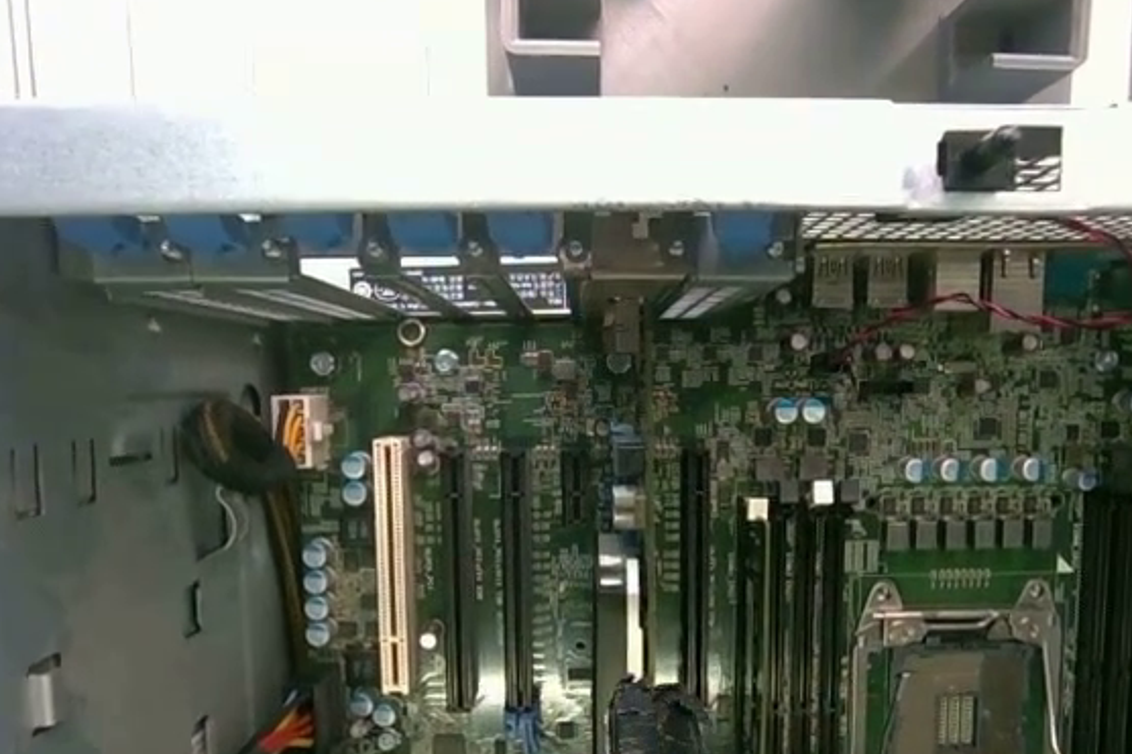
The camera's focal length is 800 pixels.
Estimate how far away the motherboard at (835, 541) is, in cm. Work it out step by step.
Actual size ≈ 28.7 cm
Edge pixels: (304, 535), (1125, 545)
Size in pixels = √((1125 − 304)² + (545 − 535)²) = 821 px
Depth = focal length × actual size / size in pixels = 800 × 28.7 / 821 = 28.0 cm
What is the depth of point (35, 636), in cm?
15.6
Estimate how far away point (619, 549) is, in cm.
21.7
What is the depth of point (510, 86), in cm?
28.0
